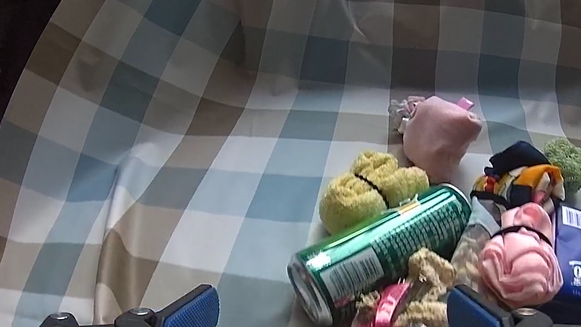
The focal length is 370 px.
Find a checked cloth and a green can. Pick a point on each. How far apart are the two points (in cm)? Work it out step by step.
Checked cloth: pixel (183, 157), depth ≈ 39.4 cm
Green can: pixel (382, 252), depth ≈ 24.0 cm
Gap across the image ≈ 21.9 cm
Depth gap = 39.4 - 24.0 = 15.4 cm
Total distance = √(gap across the image² + depth gap²) = √(21.9² + 15.4²) = 26.8 cm
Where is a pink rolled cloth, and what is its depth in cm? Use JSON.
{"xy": [521, 262], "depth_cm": 20.2}
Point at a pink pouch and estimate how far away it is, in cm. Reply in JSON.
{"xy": [437, 137], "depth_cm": 33.2}
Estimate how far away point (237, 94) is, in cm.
47.1
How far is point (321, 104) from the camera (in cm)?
46.6
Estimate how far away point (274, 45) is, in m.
0.464
